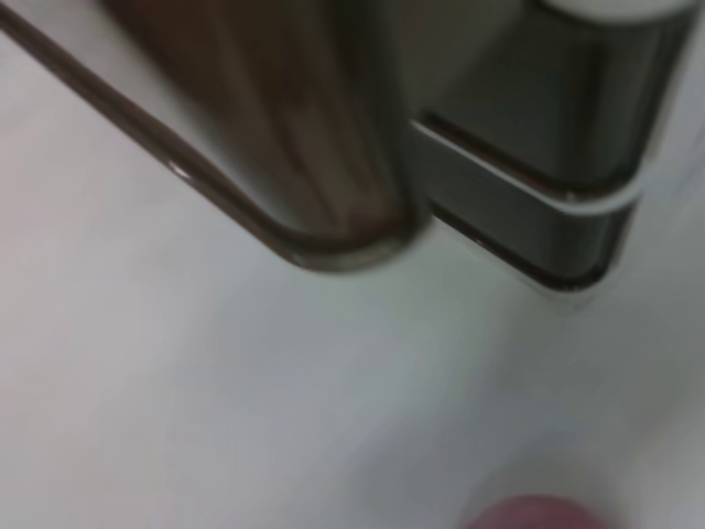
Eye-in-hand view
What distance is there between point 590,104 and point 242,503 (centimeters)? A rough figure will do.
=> roughly 23cm
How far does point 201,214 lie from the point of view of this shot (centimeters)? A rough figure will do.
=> Roughly 36cm.
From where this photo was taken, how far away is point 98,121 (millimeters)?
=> Roughly 393mm from the viewpoint.
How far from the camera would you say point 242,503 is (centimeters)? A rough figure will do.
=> 30cm or so.
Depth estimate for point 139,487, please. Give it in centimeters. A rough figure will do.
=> It's roughly 32cm from the lens.
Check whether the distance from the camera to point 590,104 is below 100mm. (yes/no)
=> No
